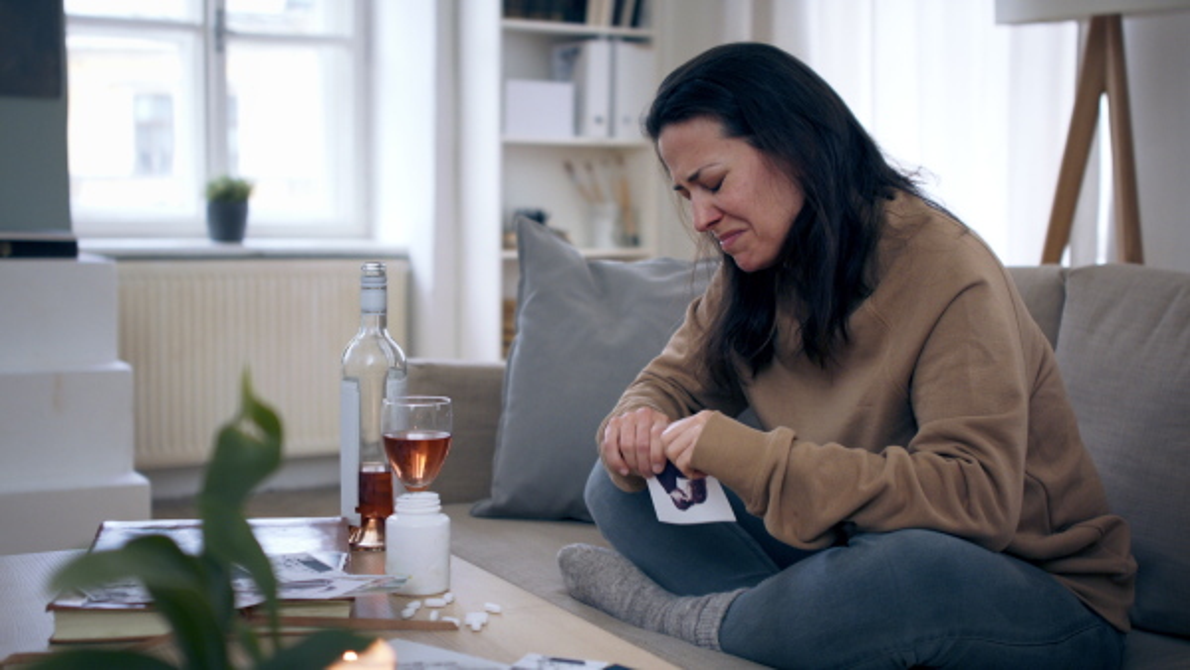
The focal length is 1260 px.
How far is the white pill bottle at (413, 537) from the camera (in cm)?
129.7
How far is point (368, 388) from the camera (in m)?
1.47
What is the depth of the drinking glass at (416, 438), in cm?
138.1
